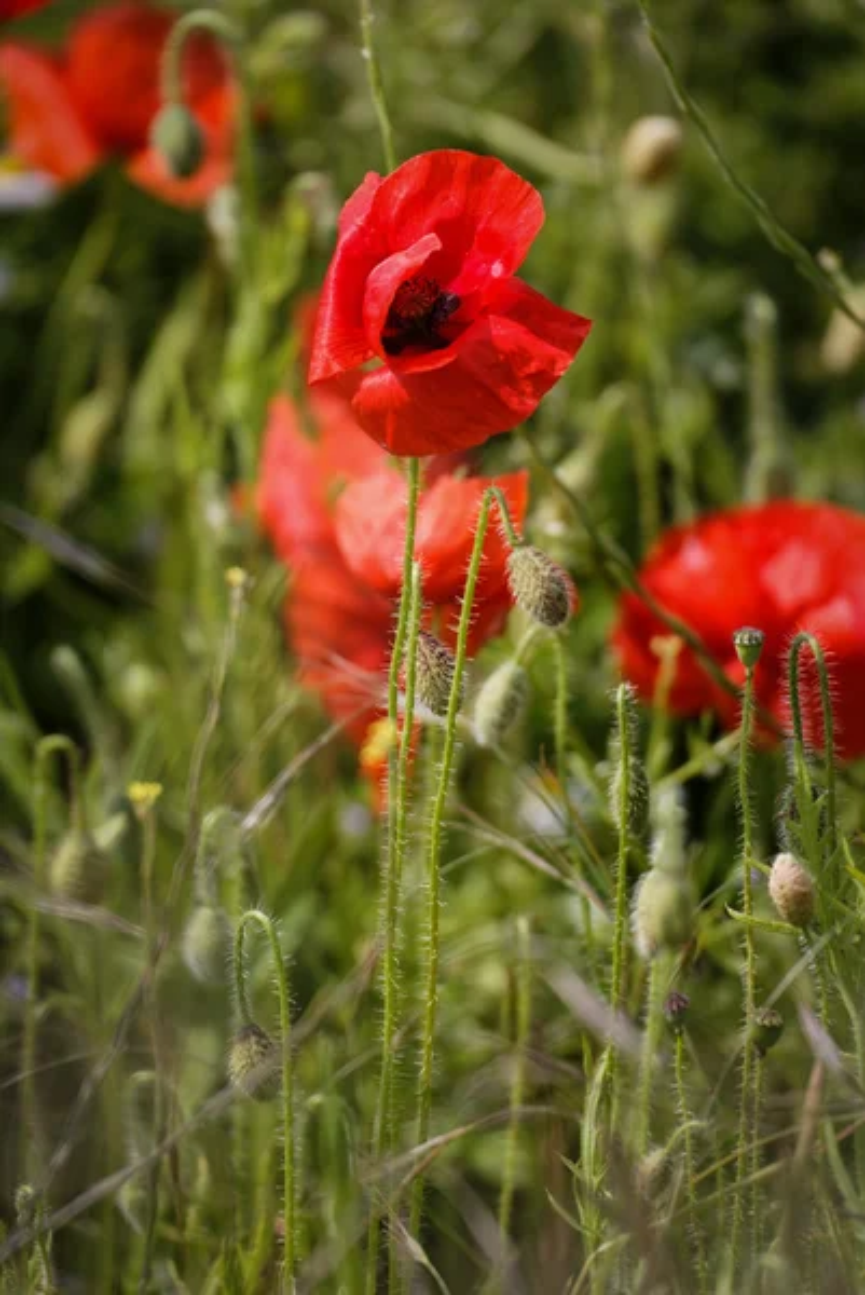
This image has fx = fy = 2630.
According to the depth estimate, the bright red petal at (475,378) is 551 millimeters from the camera.
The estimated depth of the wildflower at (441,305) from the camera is 580 millimeters.
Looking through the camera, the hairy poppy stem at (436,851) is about 554 millimeters away.
